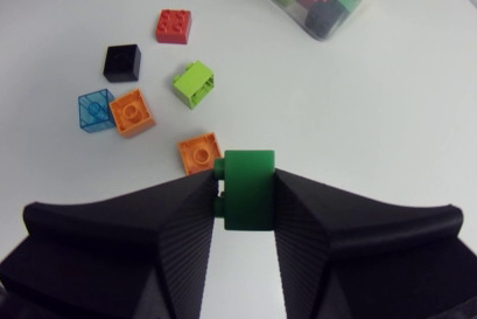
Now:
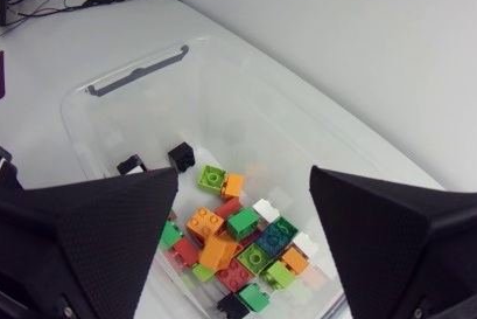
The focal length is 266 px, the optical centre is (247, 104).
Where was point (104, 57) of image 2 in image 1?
out of view
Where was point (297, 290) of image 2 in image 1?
[369, 23]
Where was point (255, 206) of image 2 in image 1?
out of view
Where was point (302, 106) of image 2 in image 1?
out of view
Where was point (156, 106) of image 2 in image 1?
out of view
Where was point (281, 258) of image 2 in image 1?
out of view
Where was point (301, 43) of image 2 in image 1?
out of view
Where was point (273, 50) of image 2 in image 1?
out of view
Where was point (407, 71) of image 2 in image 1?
out of view
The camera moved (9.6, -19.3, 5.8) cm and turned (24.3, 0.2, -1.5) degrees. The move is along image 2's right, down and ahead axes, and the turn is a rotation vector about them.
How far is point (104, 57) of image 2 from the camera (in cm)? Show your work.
In image 1: out of view, so can't triangulate
Depth by eye: about 53.2 cm
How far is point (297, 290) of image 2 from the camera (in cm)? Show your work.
In image 1: (369, 23)
Lens distortion: too large to triangulate
Depth by eye: about 26.4 cm
